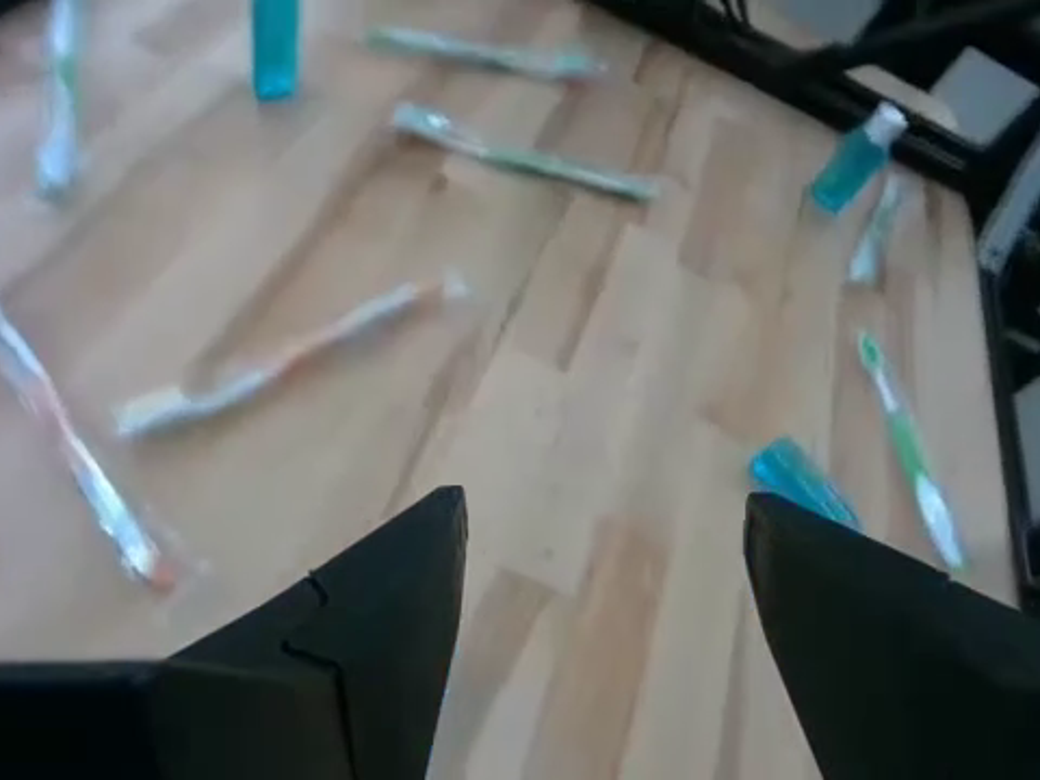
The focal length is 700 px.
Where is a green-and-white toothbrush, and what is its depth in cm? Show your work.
Location: (950, 549)
Opposite edges: (862, 331), (957, 569)
Apparent span = sqrt((957 - 862)**2 + (569 - 331)**2) = 256 px
True span ~ 15.7 cm
Distance from the camera = focal length * true span / apparent span = 700 * 15.7 / 256 = 42.9 cm
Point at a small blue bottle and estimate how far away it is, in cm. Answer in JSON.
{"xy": [269, 83], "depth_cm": 43.1}
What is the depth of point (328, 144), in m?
0.42
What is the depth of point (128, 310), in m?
0.33
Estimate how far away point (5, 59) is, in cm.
38.9
